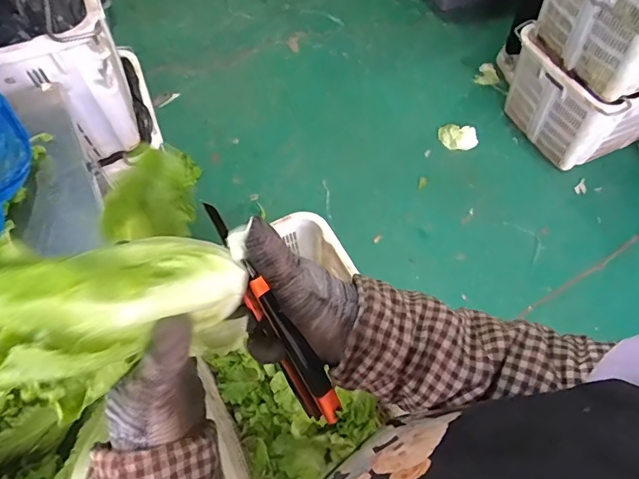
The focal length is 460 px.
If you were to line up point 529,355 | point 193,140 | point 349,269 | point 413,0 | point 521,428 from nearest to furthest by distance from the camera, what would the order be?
point 521,428 → point 529,355 → point 349,269 → point 193,140 → point 413,0

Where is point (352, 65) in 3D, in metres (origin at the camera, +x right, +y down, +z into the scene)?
(0.144, -0.759, 2.005)

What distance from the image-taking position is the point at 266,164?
1.807m

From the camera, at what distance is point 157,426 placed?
0.928ft

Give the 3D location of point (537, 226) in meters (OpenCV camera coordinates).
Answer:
(0.802, -0.047, 1.689)

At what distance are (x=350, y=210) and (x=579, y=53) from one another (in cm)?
91.1

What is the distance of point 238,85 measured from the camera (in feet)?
6.434

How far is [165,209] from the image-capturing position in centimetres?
39.9

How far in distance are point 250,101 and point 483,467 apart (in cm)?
185.3

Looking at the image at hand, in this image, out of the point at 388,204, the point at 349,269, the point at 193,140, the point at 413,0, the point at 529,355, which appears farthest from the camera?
the point at 413,0

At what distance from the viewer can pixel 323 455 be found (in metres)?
1.190

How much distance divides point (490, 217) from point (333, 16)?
4.280ft

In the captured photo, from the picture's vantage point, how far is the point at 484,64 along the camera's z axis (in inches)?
82.32

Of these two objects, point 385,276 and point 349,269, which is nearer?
point 349,269

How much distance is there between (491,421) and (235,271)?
0.173 meters

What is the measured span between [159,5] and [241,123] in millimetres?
1167

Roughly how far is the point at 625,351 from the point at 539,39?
159.5 centimetres

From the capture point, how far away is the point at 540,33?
1.581m

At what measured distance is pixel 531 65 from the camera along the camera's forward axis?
1659 mm

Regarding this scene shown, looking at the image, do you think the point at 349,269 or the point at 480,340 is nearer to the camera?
the point at 480,340

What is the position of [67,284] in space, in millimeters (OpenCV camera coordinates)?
(-128, 23, 236)

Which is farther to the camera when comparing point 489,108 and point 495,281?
point 489,108

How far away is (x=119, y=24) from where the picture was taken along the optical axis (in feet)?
8.226
